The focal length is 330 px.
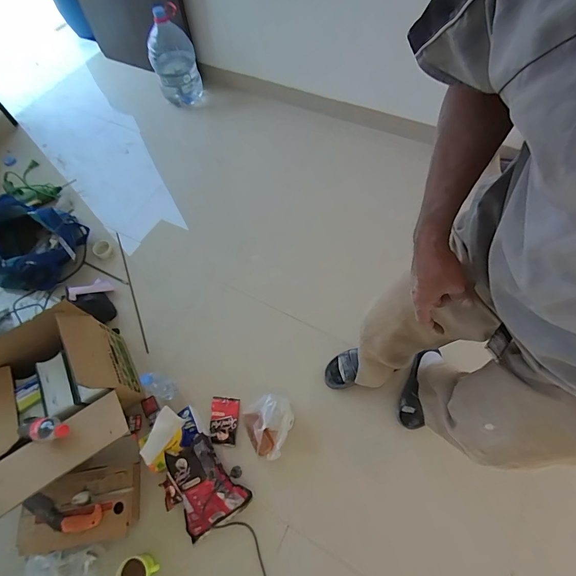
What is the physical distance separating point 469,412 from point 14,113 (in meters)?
2.573

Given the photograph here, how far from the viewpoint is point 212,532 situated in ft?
3.298

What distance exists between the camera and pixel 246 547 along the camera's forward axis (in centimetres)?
100.6

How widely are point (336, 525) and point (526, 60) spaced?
1.199 m

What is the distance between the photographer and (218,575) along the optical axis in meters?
0.972

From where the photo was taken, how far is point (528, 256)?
35.2 cm

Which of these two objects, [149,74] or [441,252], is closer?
[441,252]

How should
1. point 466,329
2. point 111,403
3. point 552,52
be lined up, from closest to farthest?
point 552,52, point 466,329, point 111,403

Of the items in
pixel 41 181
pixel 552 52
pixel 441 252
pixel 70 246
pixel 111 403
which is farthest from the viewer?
pixel 41 181

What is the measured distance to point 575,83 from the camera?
0.617ft

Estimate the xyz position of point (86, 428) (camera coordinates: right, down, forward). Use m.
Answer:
(-0.568, 0.389, 0.930)

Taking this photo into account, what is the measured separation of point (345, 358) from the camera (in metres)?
1.192

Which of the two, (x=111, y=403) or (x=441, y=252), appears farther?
(x=111, y=403)

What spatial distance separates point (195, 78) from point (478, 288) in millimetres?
1835

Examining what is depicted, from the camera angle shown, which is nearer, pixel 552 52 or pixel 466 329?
pixel 552 52

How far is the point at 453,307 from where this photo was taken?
0.586 m

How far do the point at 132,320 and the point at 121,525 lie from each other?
707mm

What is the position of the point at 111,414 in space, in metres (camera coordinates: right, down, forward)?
(-0.505, 0.354, 0.943)

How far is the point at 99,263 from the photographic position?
138.7 centimetres

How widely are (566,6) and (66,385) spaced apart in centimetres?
121.7

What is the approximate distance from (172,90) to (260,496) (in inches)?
74.65

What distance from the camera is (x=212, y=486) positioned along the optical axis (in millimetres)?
970

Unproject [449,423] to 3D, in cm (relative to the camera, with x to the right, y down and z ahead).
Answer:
(34.7, 28.8, 76.5)
